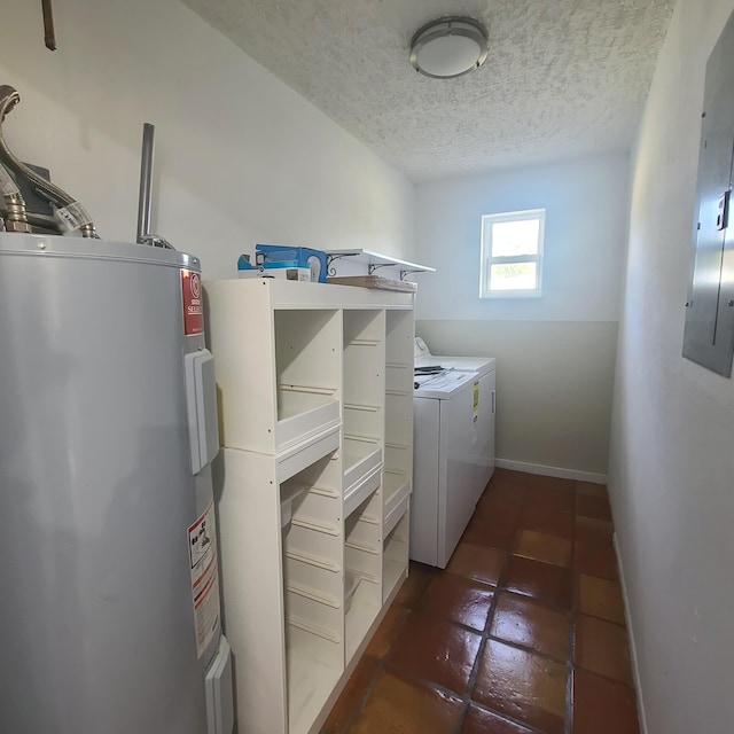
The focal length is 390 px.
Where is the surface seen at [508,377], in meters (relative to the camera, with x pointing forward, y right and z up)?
(3.29, 1.19, -0.09)

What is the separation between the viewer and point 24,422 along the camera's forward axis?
65 centimetres

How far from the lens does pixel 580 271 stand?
9.79ft

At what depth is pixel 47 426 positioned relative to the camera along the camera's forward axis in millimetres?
661

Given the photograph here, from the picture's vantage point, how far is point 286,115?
1.84 meters

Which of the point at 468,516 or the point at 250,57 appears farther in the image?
the point at 468,516

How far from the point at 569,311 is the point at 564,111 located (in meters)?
1.40

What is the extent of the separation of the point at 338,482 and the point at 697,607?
953 millimetres

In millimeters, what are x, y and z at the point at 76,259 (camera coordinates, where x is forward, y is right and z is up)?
(665, -492, 181)

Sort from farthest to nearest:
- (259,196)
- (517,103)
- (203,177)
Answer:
(517,103) → (259,196) → (203,177)

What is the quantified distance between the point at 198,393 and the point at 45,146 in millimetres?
804

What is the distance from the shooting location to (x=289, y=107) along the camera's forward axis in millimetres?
1859

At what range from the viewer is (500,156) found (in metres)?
2.81

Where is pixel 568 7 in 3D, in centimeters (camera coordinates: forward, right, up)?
(138, 71, 126)

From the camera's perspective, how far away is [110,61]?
1152 millimetres

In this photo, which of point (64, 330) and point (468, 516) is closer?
point (64, 330)

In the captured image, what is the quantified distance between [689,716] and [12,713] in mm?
1353

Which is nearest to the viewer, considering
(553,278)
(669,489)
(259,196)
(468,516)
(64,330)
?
(64,330)

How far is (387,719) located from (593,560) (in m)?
1.46

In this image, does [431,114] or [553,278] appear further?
[553,278]

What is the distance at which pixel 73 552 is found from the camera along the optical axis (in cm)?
70

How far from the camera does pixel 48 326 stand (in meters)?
0.65

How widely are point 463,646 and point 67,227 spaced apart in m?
1.97
